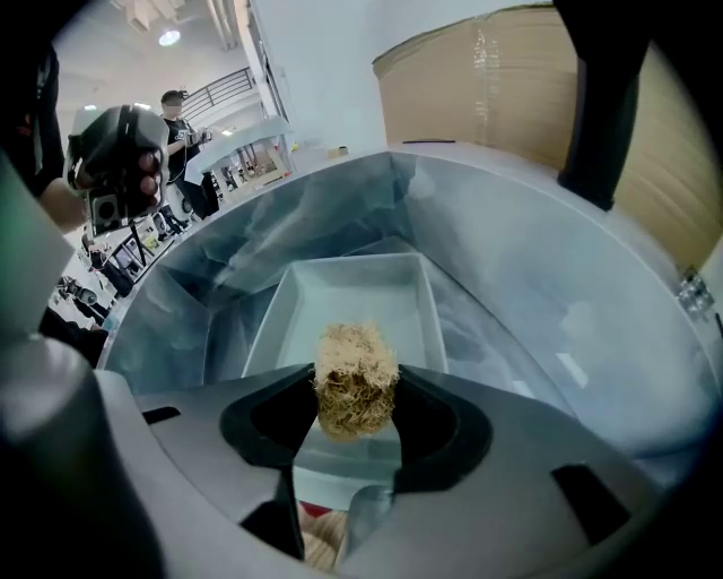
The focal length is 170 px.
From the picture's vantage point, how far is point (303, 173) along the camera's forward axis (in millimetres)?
172

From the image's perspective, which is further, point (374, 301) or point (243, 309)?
point (243, 309)

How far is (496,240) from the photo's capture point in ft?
0.379

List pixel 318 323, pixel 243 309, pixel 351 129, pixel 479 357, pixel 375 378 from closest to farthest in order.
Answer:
pixel 375 378
pixel 479 357
pixel 318 323
pixel 243 309
pixel 351 129

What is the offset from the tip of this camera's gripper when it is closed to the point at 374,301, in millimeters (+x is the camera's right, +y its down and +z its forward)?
(24, -33, 87)

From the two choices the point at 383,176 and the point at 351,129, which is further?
the point at 351,129

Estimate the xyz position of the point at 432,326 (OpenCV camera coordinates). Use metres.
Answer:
(0.061, 0.035, 0.134)

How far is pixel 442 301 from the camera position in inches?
7.17

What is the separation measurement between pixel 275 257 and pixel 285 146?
992 mm

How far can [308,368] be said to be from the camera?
0.263 feet

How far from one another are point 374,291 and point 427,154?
16.1cm

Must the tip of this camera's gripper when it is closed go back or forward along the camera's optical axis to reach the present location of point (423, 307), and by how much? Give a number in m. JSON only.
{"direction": "forward", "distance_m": 0.056}

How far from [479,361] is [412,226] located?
18.4cm

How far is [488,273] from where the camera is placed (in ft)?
0.454

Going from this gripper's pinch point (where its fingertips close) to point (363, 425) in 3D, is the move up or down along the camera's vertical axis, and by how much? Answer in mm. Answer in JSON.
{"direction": "down", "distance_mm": 22}

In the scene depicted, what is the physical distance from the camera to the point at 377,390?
7.4 cm

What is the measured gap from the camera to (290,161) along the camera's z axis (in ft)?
2.553

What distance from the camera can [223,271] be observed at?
19.4cm

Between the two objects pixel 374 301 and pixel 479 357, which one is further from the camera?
pixel 374 301

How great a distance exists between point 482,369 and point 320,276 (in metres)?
0.202

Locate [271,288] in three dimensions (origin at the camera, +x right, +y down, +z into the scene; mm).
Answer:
(-131, 7, 238)

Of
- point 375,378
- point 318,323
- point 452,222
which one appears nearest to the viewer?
point 375,378

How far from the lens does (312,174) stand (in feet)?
0.560

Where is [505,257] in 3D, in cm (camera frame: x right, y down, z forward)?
(12.0, -2.2, 11.3)

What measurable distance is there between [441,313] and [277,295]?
17.8 cm

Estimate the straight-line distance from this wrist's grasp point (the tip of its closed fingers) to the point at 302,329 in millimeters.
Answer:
97

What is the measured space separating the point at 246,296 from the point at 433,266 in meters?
0.276
